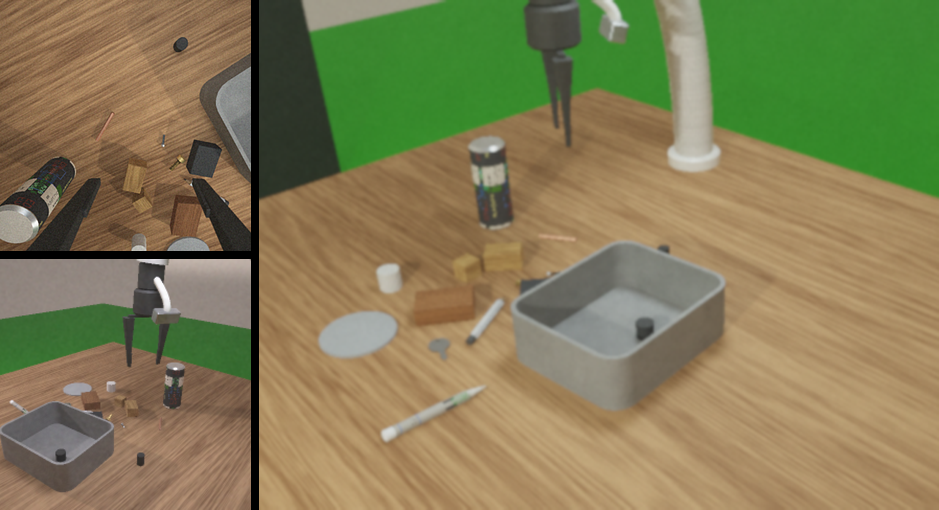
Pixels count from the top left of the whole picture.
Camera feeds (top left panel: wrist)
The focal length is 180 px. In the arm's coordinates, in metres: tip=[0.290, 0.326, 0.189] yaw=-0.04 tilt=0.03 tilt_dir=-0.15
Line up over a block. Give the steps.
Block: pixel (134, 175)
Spot straight below the gripper: (142, 121)
Offset right in the image ≈ -0.015 m
Offset up in the image ≈ -0.087 m
Image right, in the arm's axes = (cos(yaw), sin(yaw)) = (cos(-0.04), sin(-0.04)) = (0.999, -0.040)
Image up, in the arm's axes = (-sin(yaw), cos(yaw)) = (0.040, 0.999)
Move = offset right × image right + offset up × image up = -0.015 × (0.999, -0.040) + (-0.087) × (0.040, 0.999) = (-0.018, -0.086) m
Goal = tip + move = (0.290, 0.326) + (-0.018, -0.086) = (0.272, 0.240) m
Length of the move = √((-0.018)² + (-0.086)²) = 0.088 m
Already lined up (within 0.02 m)? 0.088 ≥ 0.02, so no
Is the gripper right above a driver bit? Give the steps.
Driver bit: pixel (104, 126)
Spot straight below the gripper: (142, 121)
Offset right in the image ≈ -0.064 m
Offset up in the image ≈ -0.008 m
Image right, in the arm's axes = (cos(yaw), sin(yaw)) = (cos(-0.04), sin(-0.04)) = (0.999, -0.040)
Image up, in the arm's axes = (-sin(yaw), cos(yaw)) = (0.040, 0.999)
Move = offset right × image right + offset up × image up = -0.064 × (0.999, -0.040) + (-0.008) × (0.040, 0.999) = (-0.064, -0.005) m
Goal = tip + move = (0.290, 0.326) + (-0.064, -0.005) = (0.226, 0.321) m
Length of the move = √((-0.064)² + (-0.005)²) = 0.064 m
Lined up (within 0.02 m)? 0.064 ≥ 0.02, so no
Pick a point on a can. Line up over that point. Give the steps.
Can: pixel (32, 201)
Spot straight below the gripper: (142, 121)
Offset right in the image ≈ -0.129 m
Offset up in the image ≈ -0.066 m
Image right, in the arm's axes = (cos(yaw), sin(yaw)) = (cos(-0.04), sin(-0.04)) = (0.999, -0.040)
Image up, in the arm's axes = (-sin(yaw), cos(yaw)) = (0.040, 0.999)
Move = offset right × image right + offset up × image up = -0.129 × (0.999, -0.040) + (-0.066) × (0.040, 0.999) = (-0.132, -0.061) m
Goal = tip + move = (0.290, 0.326) + (-0.132, -0.061) = (0.158, 0.265) m
Length of the move = √((-0.132)² + (-0.061)²) = 0.145 m
Already lined up (within 0.02 m)? 0.145 ≥ 0.02, so no
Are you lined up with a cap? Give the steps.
Cap: pixel (180, 44)
Spot straight below the gripper: (142, 121)
Offset right in the image ≈ 0.052 m
Offset up in the image ≈ 0.115 m
Image right, in the arm's axes = (cos(yaw), sin(yaw)) = (cos(-0.04), sin(-0.04)) = (0.999, -0.040)
Image up, in the arm's axes = (-sin(yaw), cos(yaw)) = (0.040, 0.999)
Move = offset right × image right + offset up × image up = 0.052 × (0.999, -0.040) + 0.115 × (0.040, 0.999) = (0.057, 0.113) m
Goal = tip + move = (0.290, 0.326) + (0.057, 0.113) = (0.347, 0.439) m
Length of the move = √(0.057² + 0.113²) = 0.127 m
Lined up (within 0.02 m)? 0.127 ≥ 0.02, so no
